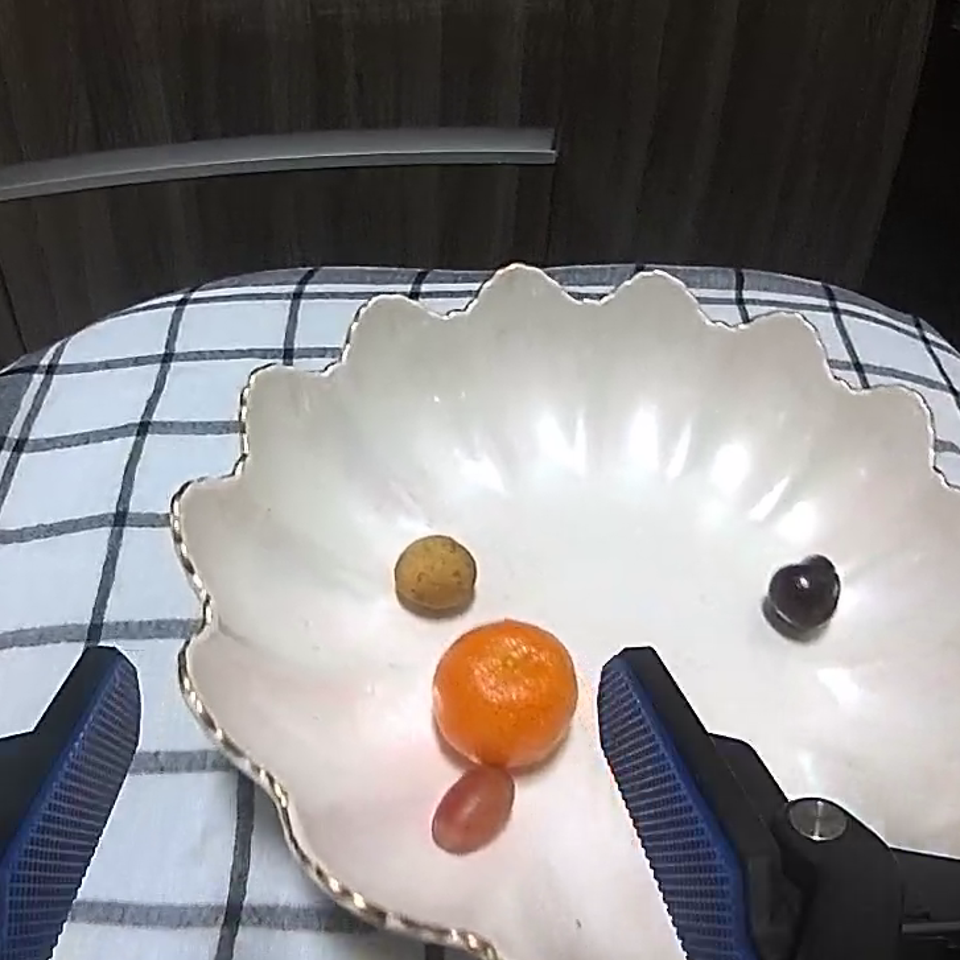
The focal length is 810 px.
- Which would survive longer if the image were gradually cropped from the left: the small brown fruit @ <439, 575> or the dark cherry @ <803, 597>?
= the dark cherry
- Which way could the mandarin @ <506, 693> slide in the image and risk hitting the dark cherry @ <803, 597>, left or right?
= right
